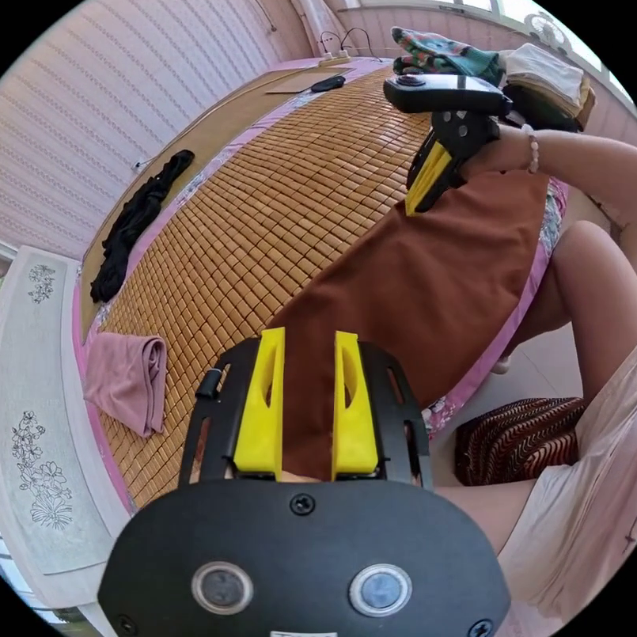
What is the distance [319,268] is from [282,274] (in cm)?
7.4

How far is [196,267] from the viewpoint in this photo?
1.641ft

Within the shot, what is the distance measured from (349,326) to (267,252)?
0.800ft

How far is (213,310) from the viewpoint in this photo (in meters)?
0.444

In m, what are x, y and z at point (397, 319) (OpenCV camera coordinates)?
(0.115, 0.001, 0.313)

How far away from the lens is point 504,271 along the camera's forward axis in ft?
0.930

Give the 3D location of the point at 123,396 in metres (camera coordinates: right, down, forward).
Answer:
(-0.483, 0.189, 0.403)

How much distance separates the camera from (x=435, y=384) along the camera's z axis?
27.5 cm

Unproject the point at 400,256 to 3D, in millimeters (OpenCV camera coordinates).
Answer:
(132, -101, 343)

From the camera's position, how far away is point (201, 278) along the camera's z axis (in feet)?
1.589

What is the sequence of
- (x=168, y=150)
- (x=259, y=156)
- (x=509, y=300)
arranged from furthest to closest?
1. (x=168, y=150)
2. (x=259, y=156)
3. (x=509, y=300)

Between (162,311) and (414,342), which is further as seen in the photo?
(162,311)

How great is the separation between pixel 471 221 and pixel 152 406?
778 millimetres

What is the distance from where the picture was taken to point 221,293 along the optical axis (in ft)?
1.472

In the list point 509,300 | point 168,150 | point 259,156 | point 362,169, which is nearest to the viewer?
point 509,300

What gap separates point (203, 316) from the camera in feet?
1.471

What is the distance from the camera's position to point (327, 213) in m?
0.435

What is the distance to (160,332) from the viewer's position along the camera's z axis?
0.485 metres

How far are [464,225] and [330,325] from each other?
0.295 metres

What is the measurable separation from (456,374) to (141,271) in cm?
89.0

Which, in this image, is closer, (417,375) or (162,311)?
(417,375)

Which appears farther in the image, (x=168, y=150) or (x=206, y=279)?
(x=168, y=150)

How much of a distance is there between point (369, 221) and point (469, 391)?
34.5 centimetres
